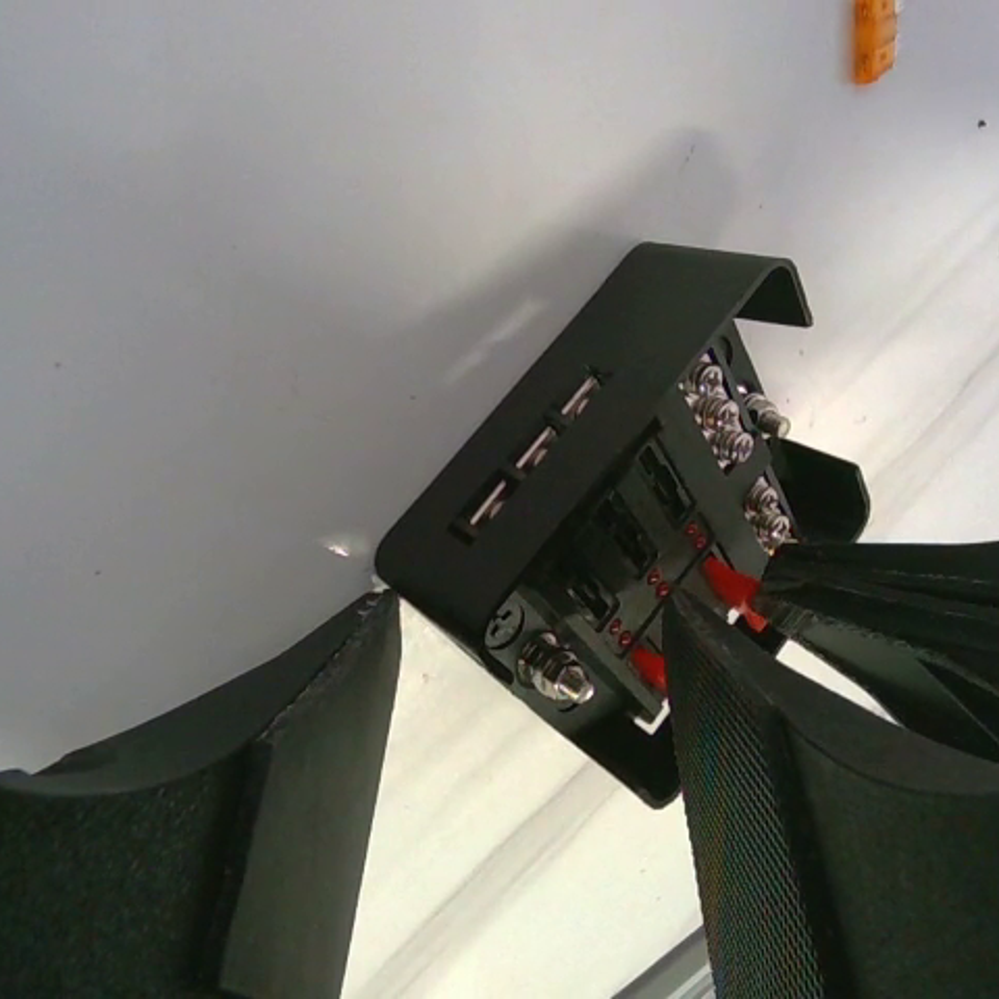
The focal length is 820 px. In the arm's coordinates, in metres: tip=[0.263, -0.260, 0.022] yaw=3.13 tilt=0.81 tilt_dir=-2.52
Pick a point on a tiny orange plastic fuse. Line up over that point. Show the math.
Tiny orange plastic fuse: pixel (879, 50)
Going straight down, the gripper lands at: (499, 601)
Error right in the picture ~ 0.129 m
Error up in the picture ~ 0.097 m
Picture right, in the arm's axes = (cos(yaw), sin(yaw)) = (cos(3.13), sin(3.13)) = (-1.000, 0.012)
Picture up, in the arm's axes = (-sin(yaw), cos(yaw)) = (-0.012, -1.000)
Move = error right * picture right + error up * picture up = 0.129 * (-1.000, 0.012) + 0.097 * (-0.012, -1.000) = (-0.130, -0.095) m
Goal = tip + move = (0.263, -0.260) + (-0.130, -0.095) = (0.133, -0.355) m
Length of the move = sqrt((-0.130)**2 + (-0.095)**2) = 0.161 m
Lined up to begin with (within 0.02 m)? 0.161 >= 0.02, so no
